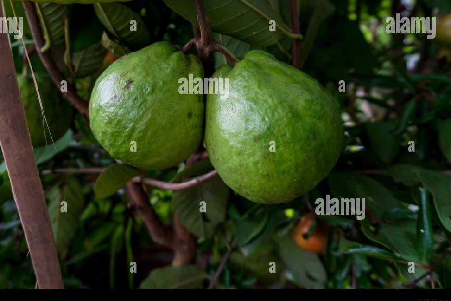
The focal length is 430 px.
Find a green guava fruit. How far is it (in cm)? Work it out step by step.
Position in the image: (271, 129)
Opposite edges: (243, 58), (298, 195)
Apparent span = √((298 − 243)² + (195 − 58)²) = 148 px
Actual span ≈ 8.2 cm
Depth = focal length × actual span ÷ apparent span = 430 × 8.2 ÷ 148 = 23.8 cm
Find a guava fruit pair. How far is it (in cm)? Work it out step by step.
Position in the image: (239, 120)
Opposite edges: (92, 94), (340, 143)
Apparent span = √((340 − 92)² + (143 − 94)²) = 253 px
Actual span ≈ 14.4 cm
Depth = focal length × actual span ÷ apparent span = 430 × 14.4 ÷ 253 = 24.5 cm
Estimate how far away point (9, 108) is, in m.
0.218
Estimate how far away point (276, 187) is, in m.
0.240
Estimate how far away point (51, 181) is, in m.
0.402
